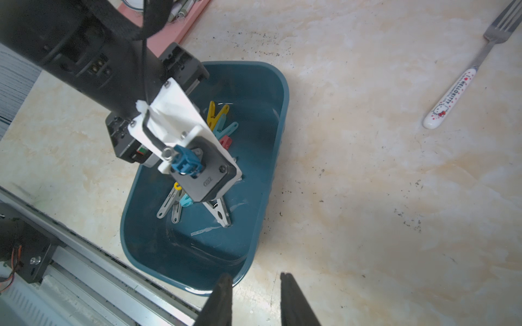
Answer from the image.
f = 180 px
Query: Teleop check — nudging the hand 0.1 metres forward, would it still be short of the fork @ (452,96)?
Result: yes
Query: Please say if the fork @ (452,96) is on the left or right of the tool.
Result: right
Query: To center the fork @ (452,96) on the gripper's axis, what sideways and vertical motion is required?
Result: 0.211 metres right, then 0.065 metres up
